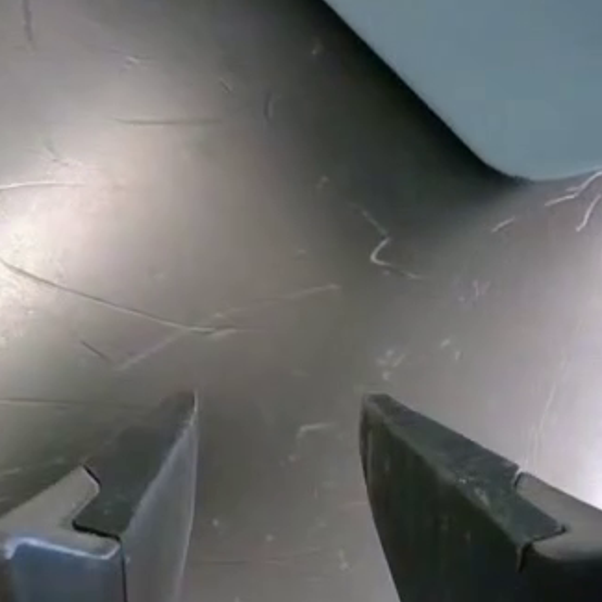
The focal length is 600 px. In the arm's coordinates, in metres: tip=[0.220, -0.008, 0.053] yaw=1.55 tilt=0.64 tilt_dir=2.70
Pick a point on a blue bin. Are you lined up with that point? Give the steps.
Blue bin: pixel (589, 75)
Spot straight below the gripper: (208, 435)
Gap right in the image ≈ 0.066 m
Gap up in the image ≈ 0.074 m
Image right, in the arm's axes = (cos(yaw), sin(yaw)) = (cos(1.55), sin(1.55)) = (0.021, 1.000)
Image up, in the arm's axes = (-sin(yaw), cos(yaw)) = (-1.000, 0.021)
Move = gap right × image right + gap up × image up = 0.066 × (0.021, 1.000) + 0.074 × (-1.000, 0.021) = (-0.073, 0.068) m
New position = tip + move = (0.220, -0.008) + (-0.073, 0.068) = (0.147, 0.060) m
Distance to move = √((-0.073)² + 0.068²) = 0.100 m
Lined up (within 0.02 m)? 0.100 ≥ 0.02, so no
